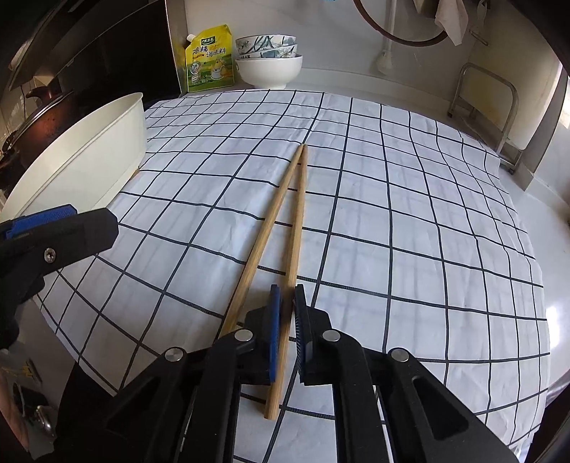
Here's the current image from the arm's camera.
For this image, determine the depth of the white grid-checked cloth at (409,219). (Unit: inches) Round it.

6 inches.

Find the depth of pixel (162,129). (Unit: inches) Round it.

11 inches.

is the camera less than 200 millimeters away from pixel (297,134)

No.

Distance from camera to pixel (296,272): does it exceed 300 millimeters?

No.

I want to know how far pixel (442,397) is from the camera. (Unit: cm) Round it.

4 centimeters.

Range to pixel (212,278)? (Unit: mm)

132 millimeters.

